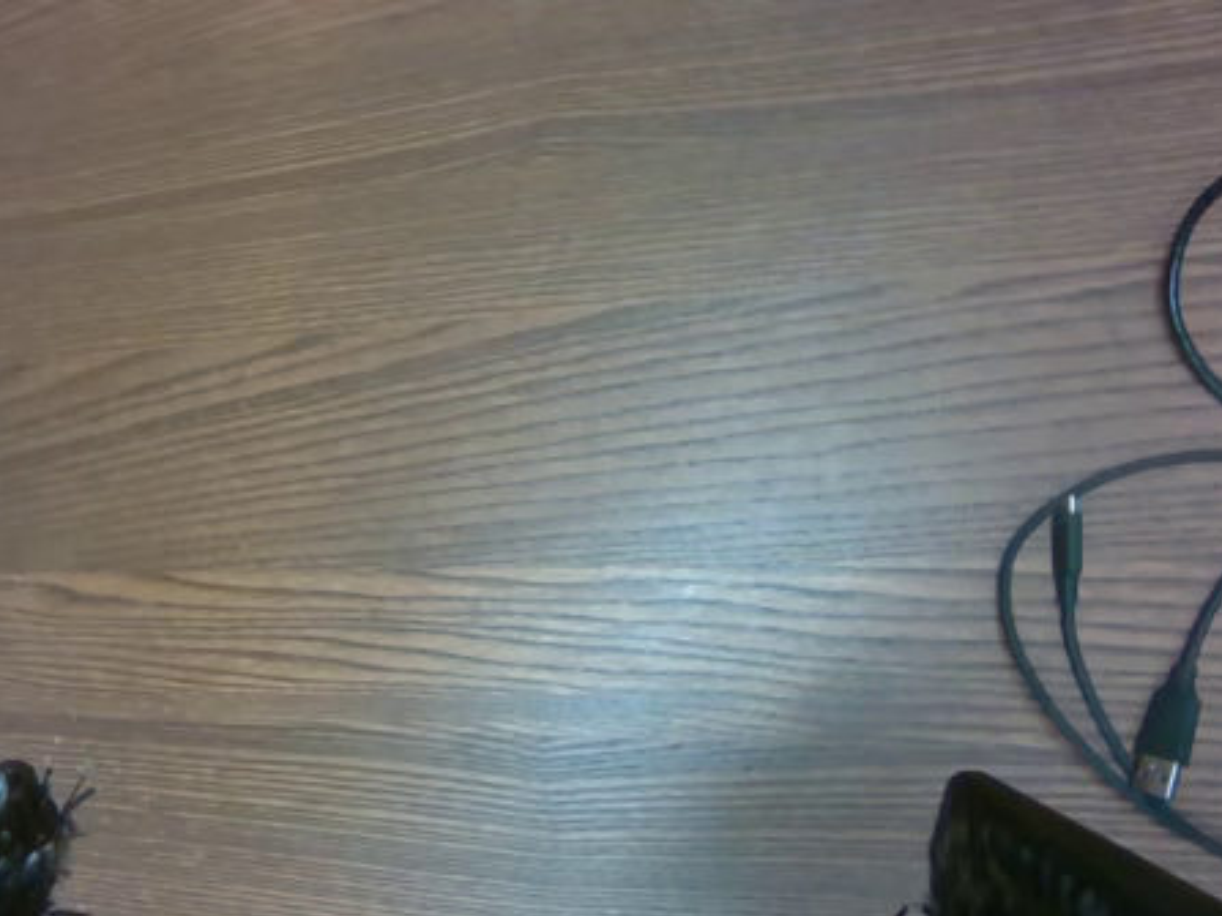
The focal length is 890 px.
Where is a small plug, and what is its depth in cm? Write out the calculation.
Location: (1174, 712)
Opposite edges: (1148, 793), (1186, 679)
Apparent size = sqrt((1186 - 1148)^2 + (793 - 679)^2) = 120 px
Real size: about 4.4 cm
Distance = focal length * real size / apparent size = 890 * 4.4 / 120 = 32.6 cm
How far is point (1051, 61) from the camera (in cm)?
37.7
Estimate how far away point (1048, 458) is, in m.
0.35
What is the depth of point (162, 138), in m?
0.50
